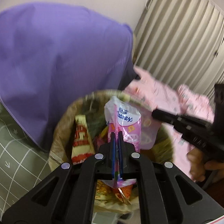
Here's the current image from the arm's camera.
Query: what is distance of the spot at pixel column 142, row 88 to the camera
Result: 95.5 cm.
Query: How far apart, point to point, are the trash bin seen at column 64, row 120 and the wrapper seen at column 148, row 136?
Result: 14.3 cm.
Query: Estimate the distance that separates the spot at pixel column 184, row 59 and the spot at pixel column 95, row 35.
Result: 184.7 cm.
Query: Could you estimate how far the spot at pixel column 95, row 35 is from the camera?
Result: 27.9 cm.
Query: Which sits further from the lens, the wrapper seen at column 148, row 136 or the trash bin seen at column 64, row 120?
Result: The wrapper.
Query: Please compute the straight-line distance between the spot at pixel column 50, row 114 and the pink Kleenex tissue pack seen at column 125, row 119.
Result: 17.8 cm.
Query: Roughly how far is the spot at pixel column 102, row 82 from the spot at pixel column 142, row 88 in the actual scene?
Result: 57.1 cm.
